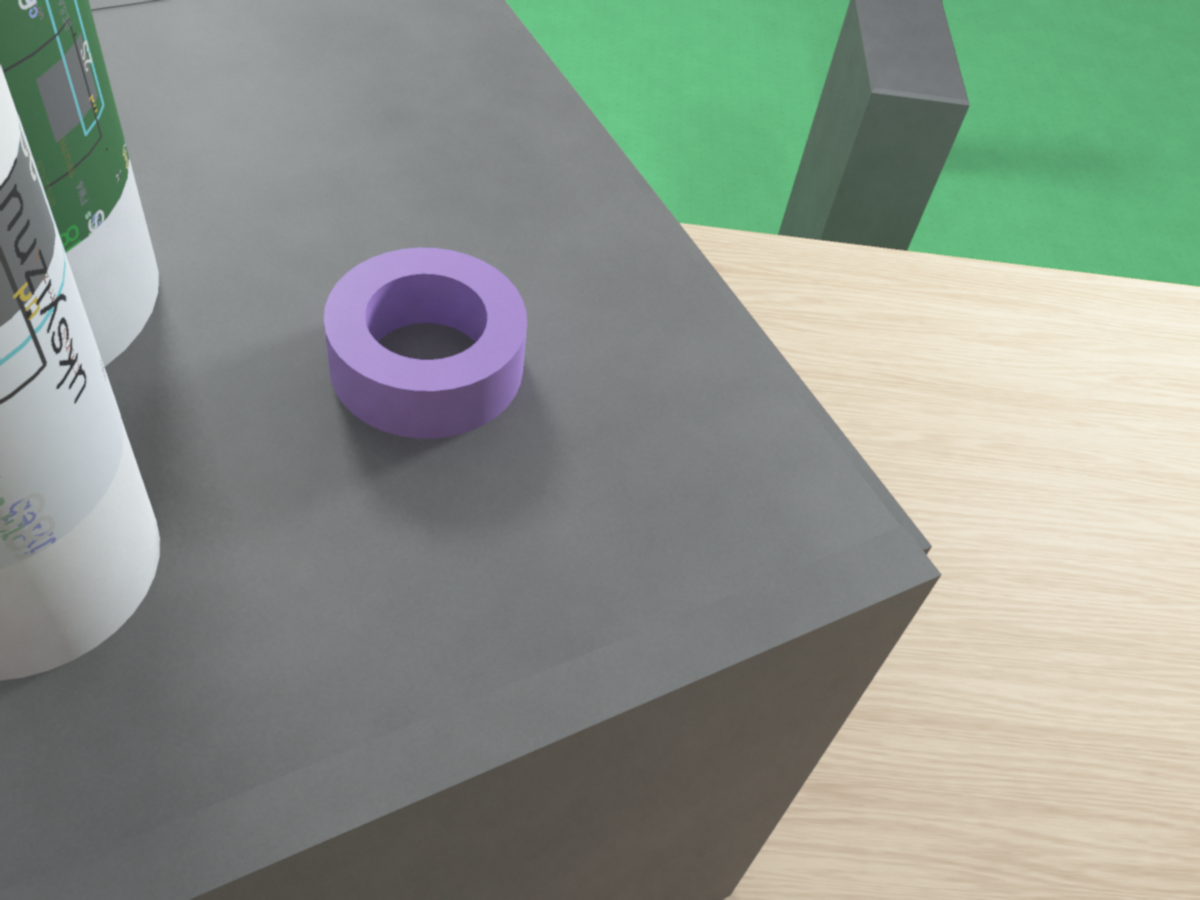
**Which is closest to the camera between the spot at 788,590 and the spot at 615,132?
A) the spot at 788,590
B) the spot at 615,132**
A)

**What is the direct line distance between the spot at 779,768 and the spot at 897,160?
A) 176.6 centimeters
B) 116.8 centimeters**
B)

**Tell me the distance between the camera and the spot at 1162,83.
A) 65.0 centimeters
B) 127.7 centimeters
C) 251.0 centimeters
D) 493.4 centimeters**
C)

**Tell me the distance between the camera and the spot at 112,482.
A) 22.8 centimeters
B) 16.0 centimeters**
A)

